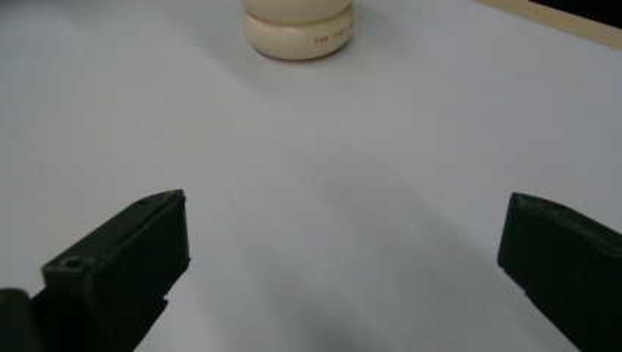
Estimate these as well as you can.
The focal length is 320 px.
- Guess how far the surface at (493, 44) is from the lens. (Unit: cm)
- 28.5 cm.
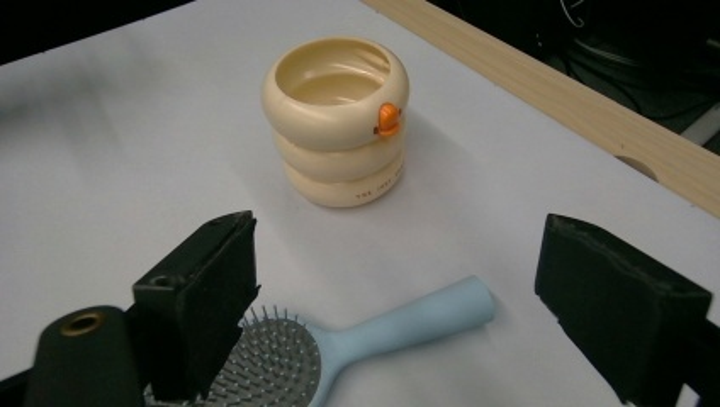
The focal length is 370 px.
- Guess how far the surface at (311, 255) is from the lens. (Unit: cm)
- 27.8 cm.
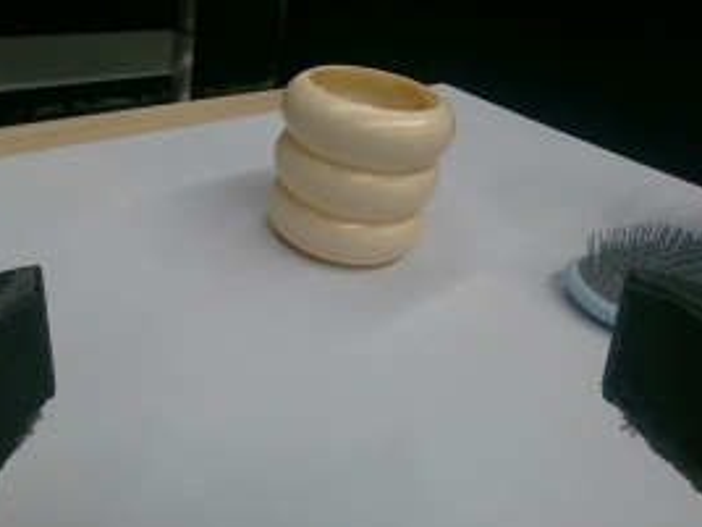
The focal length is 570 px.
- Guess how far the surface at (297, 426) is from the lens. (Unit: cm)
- 24.7 cm.
